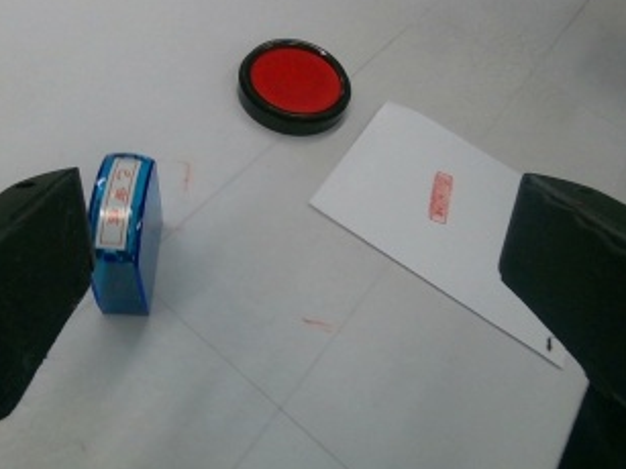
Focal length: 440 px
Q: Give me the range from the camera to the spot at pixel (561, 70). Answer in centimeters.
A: about 35.3 cm
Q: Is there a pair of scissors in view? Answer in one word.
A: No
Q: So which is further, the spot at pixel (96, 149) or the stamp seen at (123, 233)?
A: the spot at pixel (96, 149)
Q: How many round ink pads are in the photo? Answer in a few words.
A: One ink pad
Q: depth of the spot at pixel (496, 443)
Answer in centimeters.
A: about 20.1 cm
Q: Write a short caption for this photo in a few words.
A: Stamping items on a pale surface
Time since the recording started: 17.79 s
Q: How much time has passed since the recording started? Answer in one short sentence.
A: 17.79 s have passed since the recording started.
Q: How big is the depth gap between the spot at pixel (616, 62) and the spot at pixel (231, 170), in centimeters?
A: about 13.8 cm
